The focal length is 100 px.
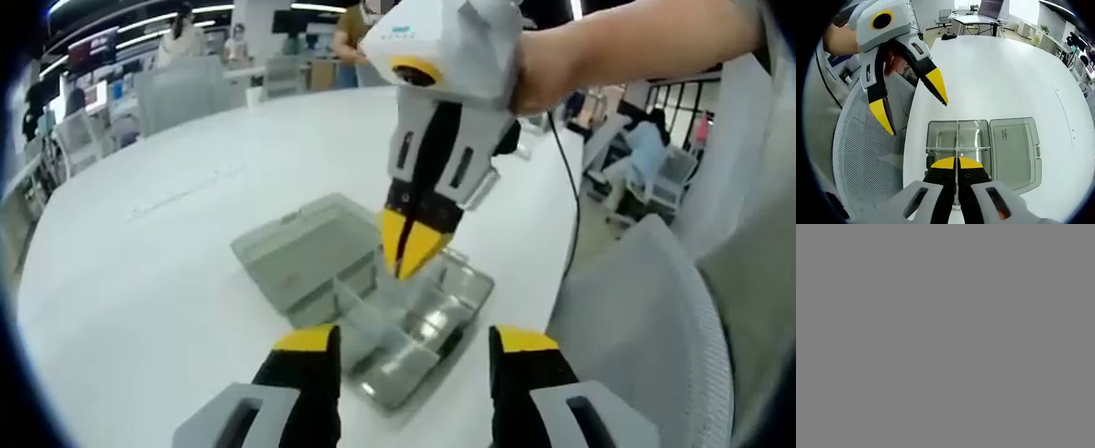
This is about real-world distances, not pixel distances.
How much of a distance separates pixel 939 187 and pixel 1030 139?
8.68 inches

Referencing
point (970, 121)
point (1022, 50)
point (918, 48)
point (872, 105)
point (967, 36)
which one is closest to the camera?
point (872, 105)

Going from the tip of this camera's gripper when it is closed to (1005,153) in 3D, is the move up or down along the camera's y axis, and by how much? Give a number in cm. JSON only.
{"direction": "down", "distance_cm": 2.7}

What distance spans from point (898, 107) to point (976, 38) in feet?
1.959

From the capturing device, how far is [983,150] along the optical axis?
0.629 feet

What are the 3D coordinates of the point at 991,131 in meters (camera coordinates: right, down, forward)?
(0.072, 0.033, 0.174)

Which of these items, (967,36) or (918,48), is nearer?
(918,48)

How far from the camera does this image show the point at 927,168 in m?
0.191

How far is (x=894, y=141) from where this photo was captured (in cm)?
23.0

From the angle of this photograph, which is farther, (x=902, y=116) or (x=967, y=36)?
(x=967, y=36)

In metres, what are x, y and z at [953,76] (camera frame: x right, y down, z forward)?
(0.004, -0.122, 0.310)

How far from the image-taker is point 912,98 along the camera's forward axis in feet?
0.988

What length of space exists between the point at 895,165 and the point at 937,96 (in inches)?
8.99

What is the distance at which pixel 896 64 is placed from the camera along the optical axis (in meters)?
0.124

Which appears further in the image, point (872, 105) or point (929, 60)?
point (929, 60)

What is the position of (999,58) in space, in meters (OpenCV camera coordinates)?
(0.202, -0.238, 0.346)

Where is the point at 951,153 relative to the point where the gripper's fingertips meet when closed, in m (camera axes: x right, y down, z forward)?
(-0.014, 0.031, 0.074)

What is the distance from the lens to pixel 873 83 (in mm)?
87

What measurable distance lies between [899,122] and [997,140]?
25.6 cm

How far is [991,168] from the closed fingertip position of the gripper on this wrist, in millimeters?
75

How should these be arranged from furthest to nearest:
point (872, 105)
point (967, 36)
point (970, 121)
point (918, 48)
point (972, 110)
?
point (967, 36) → point (972, 110) → point (970, 121) → point (918, 48) → point (872, 105)

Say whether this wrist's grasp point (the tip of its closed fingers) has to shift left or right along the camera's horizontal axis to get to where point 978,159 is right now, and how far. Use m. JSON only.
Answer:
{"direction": "right", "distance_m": 0.043}

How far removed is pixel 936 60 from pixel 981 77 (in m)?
0.212

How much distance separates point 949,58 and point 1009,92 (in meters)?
0.271

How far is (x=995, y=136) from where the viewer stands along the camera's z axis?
181mm

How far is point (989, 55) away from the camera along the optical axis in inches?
14.29
